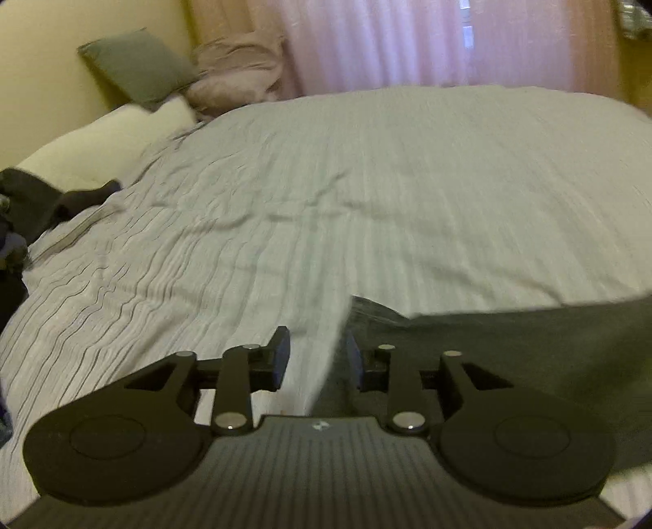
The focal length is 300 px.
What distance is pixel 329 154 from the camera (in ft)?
1.77

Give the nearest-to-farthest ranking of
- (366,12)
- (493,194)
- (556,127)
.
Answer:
(493,194) < (556,127) < (366,12)

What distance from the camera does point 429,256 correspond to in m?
0.31

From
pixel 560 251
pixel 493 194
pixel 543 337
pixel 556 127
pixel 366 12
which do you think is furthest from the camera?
pixel 366 12

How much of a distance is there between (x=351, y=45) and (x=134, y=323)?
167.2 centimetres

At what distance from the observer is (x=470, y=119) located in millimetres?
615

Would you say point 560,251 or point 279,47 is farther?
point 279,47

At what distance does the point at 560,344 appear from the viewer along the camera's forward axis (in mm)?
185

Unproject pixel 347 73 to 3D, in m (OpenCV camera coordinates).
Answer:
(0.148, -1.041, 1.426)

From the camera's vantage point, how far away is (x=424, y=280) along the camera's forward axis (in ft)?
0.93

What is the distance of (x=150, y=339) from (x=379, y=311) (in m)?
0.20

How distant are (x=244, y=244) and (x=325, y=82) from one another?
1.49 meters

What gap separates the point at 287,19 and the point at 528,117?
4.374 feet

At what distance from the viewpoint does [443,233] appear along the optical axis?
33.0 cm

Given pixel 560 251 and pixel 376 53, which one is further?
pixel 376 53

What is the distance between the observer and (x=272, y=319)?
0.862ft

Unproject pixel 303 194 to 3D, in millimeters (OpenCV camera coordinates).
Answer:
(-25, -101, 437)

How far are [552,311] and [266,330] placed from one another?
262mm

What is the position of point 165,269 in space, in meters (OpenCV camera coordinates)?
(-0.171, 0.006, 0.305)

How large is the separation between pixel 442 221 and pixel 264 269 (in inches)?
8.51

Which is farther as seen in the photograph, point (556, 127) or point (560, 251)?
point (556, 127)

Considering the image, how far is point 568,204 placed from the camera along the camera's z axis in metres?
0.33

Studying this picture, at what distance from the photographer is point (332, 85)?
1473 millimetres
